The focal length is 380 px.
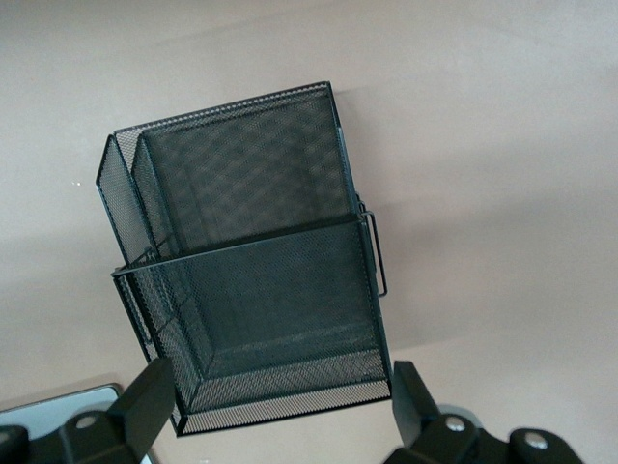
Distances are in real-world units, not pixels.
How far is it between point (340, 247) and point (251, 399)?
21.7cm

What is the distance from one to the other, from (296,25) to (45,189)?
0.390 meters

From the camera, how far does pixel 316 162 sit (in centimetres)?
47.9

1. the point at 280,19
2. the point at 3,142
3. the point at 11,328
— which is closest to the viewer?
the point at 280,19

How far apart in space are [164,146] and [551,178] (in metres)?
0.503

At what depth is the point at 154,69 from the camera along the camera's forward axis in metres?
0.454

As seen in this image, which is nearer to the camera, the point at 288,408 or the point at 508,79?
the point at 288,408

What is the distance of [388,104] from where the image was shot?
18.23 inches

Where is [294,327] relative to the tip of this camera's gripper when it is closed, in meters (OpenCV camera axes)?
(-0.013, 0.075, 0.373)

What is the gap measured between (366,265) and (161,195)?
0.283 meters

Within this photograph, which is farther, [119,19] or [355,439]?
[355,439]

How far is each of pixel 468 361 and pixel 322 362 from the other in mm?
237

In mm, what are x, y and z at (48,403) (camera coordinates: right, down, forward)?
(-405, 262, 570)

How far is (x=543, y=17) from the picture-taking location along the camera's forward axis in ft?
1.432

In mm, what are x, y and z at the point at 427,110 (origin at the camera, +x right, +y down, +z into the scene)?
(144, -153, 464)

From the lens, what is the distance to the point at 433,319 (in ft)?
1.767

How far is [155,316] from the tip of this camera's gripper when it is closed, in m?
0.298

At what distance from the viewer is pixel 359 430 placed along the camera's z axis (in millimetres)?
589

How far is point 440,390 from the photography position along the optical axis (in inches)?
22.44

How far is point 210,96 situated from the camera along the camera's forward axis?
1.516 ft

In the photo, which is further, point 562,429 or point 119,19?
point 562,429

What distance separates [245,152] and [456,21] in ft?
0.973

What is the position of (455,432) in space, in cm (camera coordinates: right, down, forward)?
(3.9, 5.4, 10.1)

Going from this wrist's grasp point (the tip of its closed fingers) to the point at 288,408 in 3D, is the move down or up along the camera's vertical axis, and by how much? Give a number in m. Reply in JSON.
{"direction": "down", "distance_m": 0.134}

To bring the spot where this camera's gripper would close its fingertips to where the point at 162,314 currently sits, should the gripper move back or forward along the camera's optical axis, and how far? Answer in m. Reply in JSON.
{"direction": "forward", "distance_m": 0.265}

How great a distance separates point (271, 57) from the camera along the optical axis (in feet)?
1.476

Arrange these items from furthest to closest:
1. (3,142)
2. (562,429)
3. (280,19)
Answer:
(562,429)
(3,142)
(280,19)
